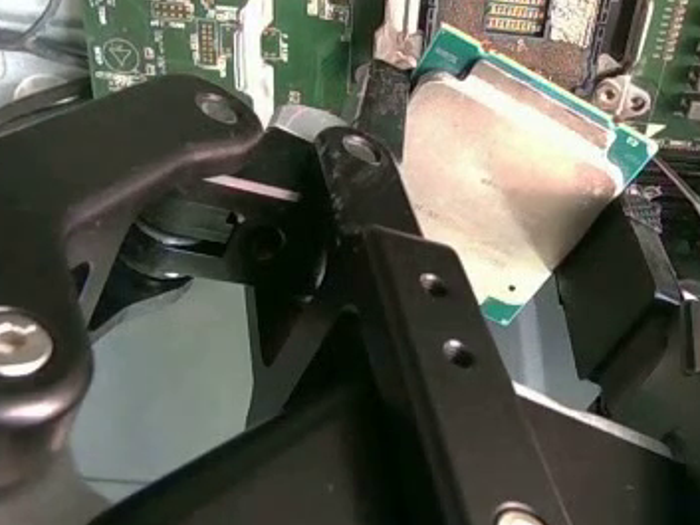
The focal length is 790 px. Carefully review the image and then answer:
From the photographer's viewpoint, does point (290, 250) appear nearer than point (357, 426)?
No

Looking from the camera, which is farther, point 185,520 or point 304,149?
point 304,149

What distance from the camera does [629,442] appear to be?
90 millimetres

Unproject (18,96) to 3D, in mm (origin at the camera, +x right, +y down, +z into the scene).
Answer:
(-123, -63, 305)

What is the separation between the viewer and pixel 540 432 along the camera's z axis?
0.085 m

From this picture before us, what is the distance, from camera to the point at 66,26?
0.286 m

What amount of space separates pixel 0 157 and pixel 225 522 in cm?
4.7

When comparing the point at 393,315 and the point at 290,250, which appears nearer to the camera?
the point at 393,315

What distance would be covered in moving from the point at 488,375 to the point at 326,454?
0.018 m

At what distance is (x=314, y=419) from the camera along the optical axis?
7.7 cm

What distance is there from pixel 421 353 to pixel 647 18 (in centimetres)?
20.4

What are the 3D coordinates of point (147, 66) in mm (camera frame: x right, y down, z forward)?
(-69, -68, 276)

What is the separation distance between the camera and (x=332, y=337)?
96 millimetres

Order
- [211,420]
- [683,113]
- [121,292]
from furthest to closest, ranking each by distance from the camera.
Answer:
[683,113] → [211,420] → [121,292]

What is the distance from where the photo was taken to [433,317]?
0.276 ft

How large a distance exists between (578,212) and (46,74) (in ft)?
0.750

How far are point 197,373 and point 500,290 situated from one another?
0.390 ft

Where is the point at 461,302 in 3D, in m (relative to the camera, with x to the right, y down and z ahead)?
(0.013, 0.004, 0.089)

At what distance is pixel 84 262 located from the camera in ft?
0.296

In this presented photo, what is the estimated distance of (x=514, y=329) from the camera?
26.4cm

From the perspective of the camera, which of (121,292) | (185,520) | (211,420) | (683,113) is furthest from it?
(683,113)

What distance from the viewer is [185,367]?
0.805ft

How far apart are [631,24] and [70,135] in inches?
8.07
